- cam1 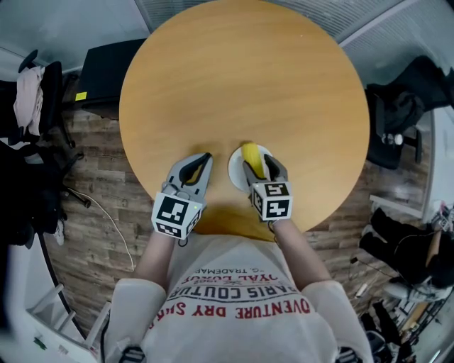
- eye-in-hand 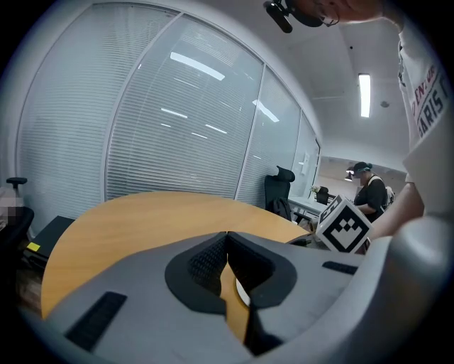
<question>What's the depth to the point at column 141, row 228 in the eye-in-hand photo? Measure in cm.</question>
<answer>26.5</answer>
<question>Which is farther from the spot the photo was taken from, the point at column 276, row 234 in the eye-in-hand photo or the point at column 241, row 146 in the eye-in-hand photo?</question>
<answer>point at column 241, row 146 in the eye-in-hand photo</answer>
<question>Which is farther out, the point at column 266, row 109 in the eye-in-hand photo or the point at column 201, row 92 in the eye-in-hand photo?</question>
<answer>point at column 266, row 109 in the eye-in-hand photo</answer>
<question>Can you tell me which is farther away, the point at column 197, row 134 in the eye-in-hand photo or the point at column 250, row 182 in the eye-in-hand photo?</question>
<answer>point at column 250, row 182 in the eye-in-hand photo</answer>
